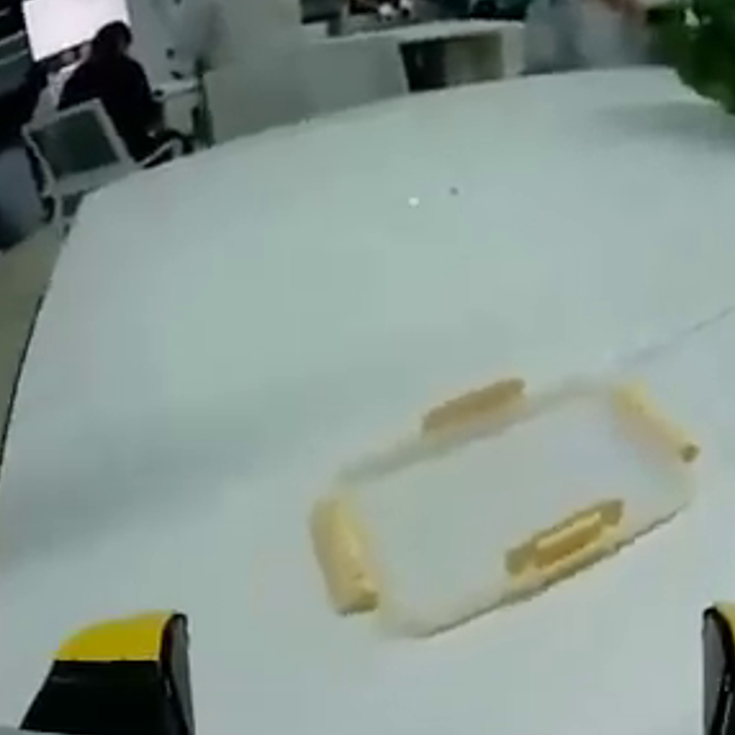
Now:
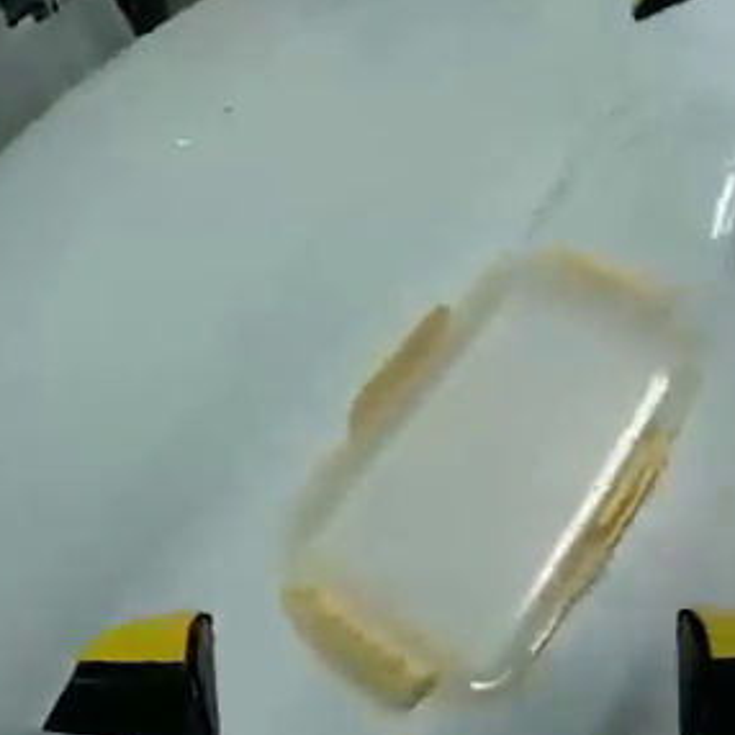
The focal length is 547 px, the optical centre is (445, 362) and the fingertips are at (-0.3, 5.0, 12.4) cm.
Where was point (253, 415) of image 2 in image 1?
[360, 394]
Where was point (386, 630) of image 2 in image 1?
[368, 556]
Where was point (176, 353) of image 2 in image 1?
[325, 338]
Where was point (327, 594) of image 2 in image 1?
[342, 512]
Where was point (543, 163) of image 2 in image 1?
[659, 323]
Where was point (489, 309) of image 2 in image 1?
[556, 400]
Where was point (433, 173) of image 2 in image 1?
[574, 298]
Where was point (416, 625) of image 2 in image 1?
[389, 562]
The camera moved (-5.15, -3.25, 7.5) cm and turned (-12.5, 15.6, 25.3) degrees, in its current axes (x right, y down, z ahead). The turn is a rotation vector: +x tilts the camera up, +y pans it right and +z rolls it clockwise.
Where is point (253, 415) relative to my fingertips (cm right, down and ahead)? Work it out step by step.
Same point in image 1: (360, 394)
Lens distortion: small
With the camera's turn undone = (360, 394) rotated by (12.5, -15.6, -25.3) degrees = (198, 346)
Disparity in y = 346 - 415 = -69 px
Pixels from centre = 346 - 362 = -16 px
Depth = (focal length · move down - pixels from centre · move ahead) / disparity = (547 · (-3.25) - (-16) · 7.5) / (-69) = (-1777.75 - (-120)) / (-69) = -1657.75 / (-69) = 24.0 cm
Right of the camera ≈ -8.9 cm
Down from the camera ≈ 2.4 cm
Offset = (right, down, depth) - fingertips = (-8.9, 2.4, 24.0) - (-0.3, 5.0, 12.4) = (-8.6, -2.6, 11.6) cm
If I closed now, would that point be between the fingertips? no
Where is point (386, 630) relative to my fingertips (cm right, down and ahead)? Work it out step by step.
Same point in image 1: (368, 556)
Lens distortion: too large to triangulate
Estimated depth ≈ 18.1 cm
Right of the camera ≈ -2.1 cm
Down from the camera ≈ 9.8 cm
Offset = (right, down, depth) - fingertips = (-2.1, 9.8, 18.1) - (-0.3, 5.0, 12.4) = (-1.8, 4.8, 5.7) cm
If I closed now, would that point be between the fingertips? no
